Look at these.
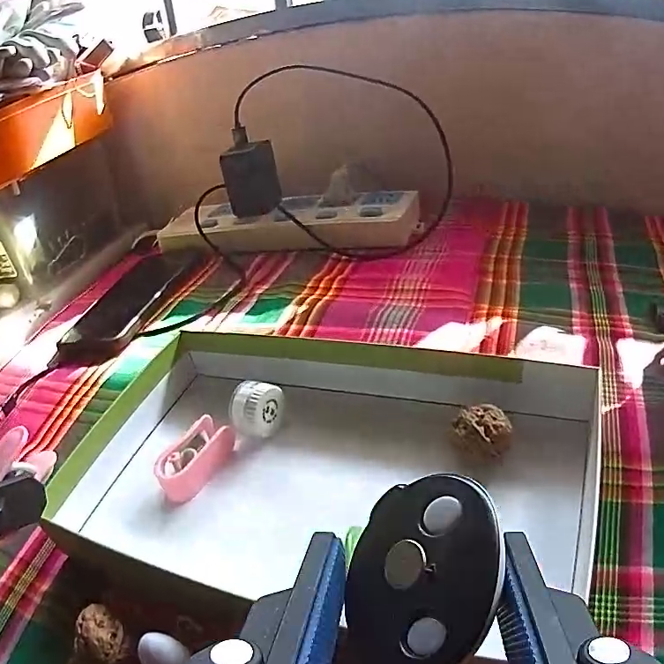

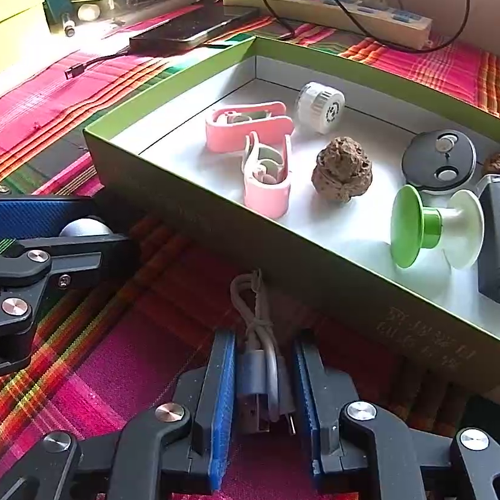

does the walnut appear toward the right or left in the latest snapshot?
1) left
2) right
2

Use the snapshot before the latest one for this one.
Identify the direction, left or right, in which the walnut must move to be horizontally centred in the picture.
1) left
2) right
1

